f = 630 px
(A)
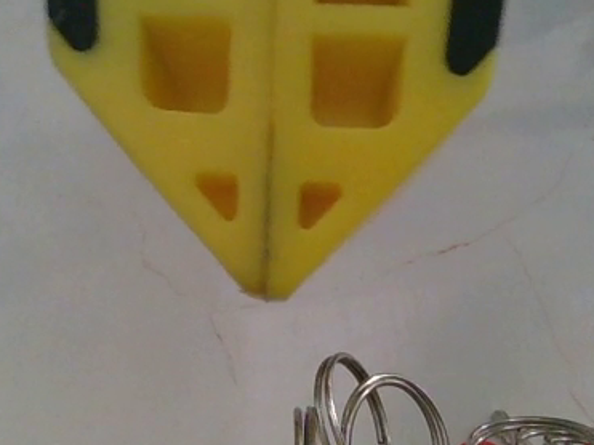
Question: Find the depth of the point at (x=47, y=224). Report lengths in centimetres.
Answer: 34.5

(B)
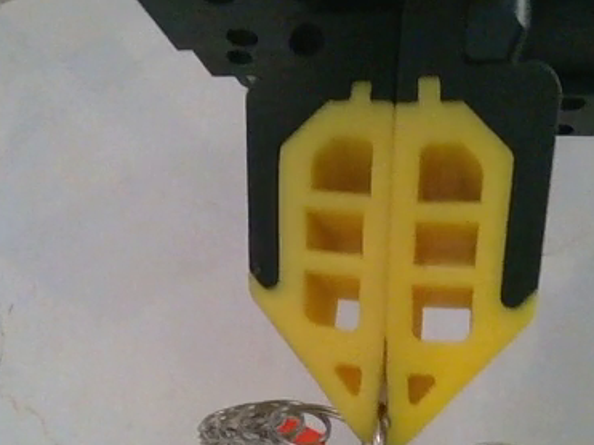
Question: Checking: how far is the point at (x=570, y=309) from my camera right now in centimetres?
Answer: 28.2

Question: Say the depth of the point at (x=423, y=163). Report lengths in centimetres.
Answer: 10.9

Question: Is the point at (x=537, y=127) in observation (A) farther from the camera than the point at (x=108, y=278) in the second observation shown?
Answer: No.

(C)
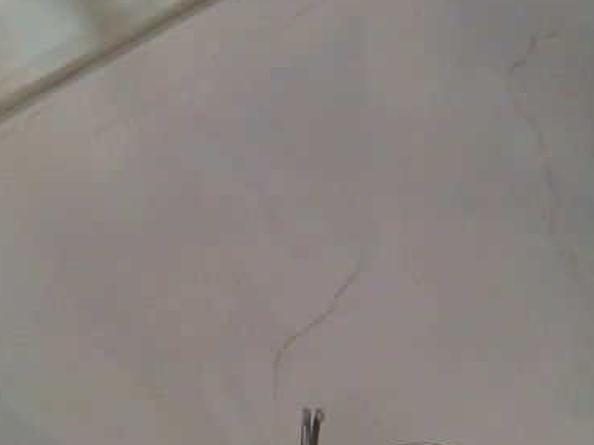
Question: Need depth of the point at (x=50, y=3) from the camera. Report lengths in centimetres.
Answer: 47.8

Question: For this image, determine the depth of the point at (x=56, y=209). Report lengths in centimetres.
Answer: 39.4

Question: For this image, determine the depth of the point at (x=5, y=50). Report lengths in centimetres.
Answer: 47.3

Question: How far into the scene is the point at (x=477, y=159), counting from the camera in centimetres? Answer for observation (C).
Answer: 37.3

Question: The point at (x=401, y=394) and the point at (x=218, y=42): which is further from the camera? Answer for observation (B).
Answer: point at (x=218, y=42)

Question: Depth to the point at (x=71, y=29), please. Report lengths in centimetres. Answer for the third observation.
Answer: 49.7

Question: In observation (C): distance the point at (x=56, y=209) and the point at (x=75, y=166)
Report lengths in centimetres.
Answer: 3.7

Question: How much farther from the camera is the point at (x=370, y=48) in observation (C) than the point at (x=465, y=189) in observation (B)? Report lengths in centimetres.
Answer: 34.4

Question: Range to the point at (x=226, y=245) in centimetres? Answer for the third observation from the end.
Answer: 7.7

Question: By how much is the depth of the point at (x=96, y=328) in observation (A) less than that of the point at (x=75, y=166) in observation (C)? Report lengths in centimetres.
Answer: 12.1

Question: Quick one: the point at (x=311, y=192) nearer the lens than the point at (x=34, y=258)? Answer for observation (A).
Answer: Yes.

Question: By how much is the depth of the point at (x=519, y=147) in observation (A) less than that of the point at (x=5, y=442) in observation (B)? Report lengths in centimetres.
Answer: 8.3

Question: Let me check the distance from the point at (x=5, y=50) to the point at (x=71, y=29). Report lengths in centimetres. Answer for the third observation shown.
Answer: 5.2

